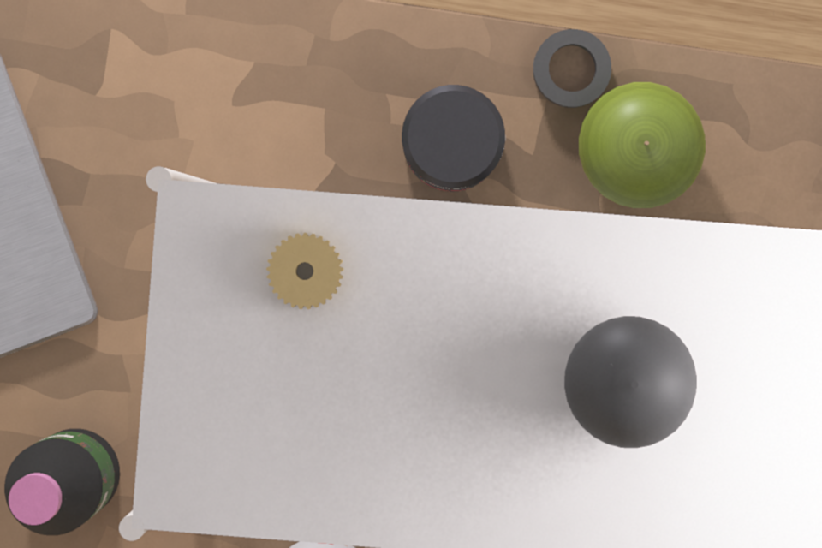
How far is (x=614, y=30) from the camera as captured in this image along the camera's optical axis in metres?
3.068

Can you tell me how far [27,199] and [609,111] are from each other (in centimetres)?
39.3

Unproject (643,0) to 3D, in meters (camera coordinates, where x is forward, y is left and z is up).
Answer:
(3.067, -0.223, 0.262)

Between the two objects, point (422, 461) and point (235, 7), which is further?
point (235, 7)

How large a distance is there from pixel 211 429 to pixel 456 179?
1.415ft

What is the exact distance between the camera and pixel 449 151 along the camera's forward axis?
79.90 inches

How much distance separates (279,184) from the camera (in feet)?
7.061

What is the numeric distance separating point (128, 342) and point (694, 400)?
0.612 meters

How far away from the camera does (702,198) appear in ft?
7.057

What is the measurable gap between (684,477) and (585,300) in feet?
0.342

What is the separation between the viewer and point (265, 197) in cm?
164.2

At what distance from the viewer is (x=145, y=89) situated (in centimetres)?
215.2

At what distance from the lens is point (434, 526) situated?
1643 mm

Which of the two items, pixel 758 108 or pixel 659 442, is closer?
pixel 659 442

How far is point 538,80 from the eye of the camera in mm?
2132

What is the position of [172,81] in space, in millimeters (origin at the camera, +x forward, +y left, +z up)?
(2152, 160, 129)

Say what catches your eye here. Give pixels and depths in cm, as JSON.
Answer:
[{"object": "gear", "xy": [288, 275], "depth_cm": 162.8}, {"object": "can", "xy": [453, 138], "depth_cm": 202.9}]
